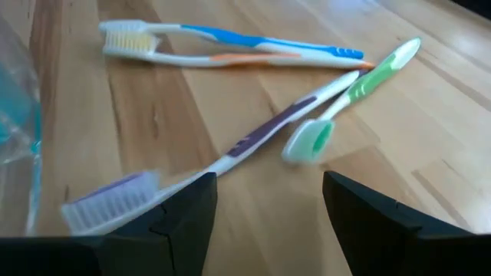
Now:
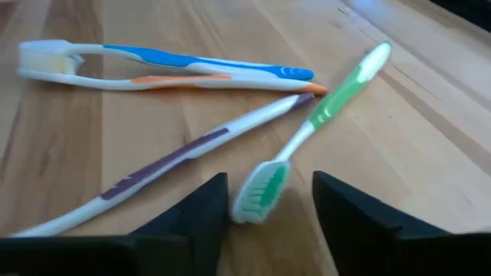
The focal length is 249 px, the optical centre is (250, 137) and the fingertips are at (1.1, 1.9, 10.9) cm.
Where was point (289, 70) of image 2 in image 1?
[344, 51]
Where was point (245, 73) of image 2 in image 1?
[307, 52]
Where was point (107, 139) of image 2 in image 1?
[203, 109]
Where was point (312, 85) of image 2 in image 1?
[366, 63]
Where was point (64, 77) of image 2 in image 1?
[149, 54]
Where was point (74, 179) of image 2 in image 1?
[187, 141]
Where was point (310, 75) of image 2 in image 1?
[361, 55]
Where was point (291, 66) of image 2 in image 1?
[343, 47]
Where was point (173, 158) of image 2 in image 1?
[278, 122]
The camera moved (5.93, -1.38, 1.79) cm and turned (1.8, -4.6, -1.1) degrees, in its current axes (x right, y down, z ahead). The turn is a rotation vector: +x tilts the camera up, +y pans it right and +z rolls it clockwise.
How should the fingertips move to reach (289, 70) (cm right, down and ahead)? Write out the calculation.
Match in image 1: (344, 51)
Lens distortion: small
Corrected for the turn = (344, 51) rotated by (-1.8, 4.6, 1.1) degrees = (368, 59)
Shift in x = 368 - 289 = 79 px
Pixels from centre = 368 - 250 = 118 px
Depth = (focal length · move right - pixels from centre · move ahead) / shift = (249 · 5.93 - 118 · 1.79) / 79 = (1476.57 - 211.22) / 79 = 1265.35 / 79 = 16.0 cm
Right of the camera = (x - centre x) · depth / focal length = (289 - 250) · 16.0 / 249 = 2.5 cm
Down from the camera = (y - centre y) · depth / focal length = (70 - 137) · 16.0 / 249 = -4.3 cm
Offset = (right, down, depth) - fingertips = (2.5, -4.3, 16.0) - (1.1, 1.9, 10.9) = (1.4, -6.2, 5.1) cm
Between the fingers? no
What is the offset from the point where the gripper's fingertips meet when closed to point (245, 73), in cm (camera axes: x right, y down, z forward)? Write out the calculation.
Match in image 1: (307, 52)
Lens distortion: small
Corrected for the turn = (307, 52) rotated by (-1.8, 4.6, 1.1) degrees = (329, 60)
Shift in x = 329 - 245 = 84 px
Pixels from centre = 329 - 250 = 79 px
Depth = (focal length · move right - pixels from centre · move ahead) / shift = (249 · 5.93 - 79 · 1.79) / 84 = (1476.57 - 141.41) / 84 = 1335.16 / 84 = 15.9 cm
Right of the camera = (x - centre x) · depth / focal length = (245 - 250) · 15.9 / 249 = -0.3 cm
Down from the camera = (y - centre y) · depth / focal length = (73 - 137) · 15.9 / 249 = -4.1 cm
Offset = (right, down, depth) - fingertips = (-0.3, -4.1, 15.9) - (1.1, 1.9, 10.9) = (-1.4, -6.0, 5.0) cm
Between the fingers? no
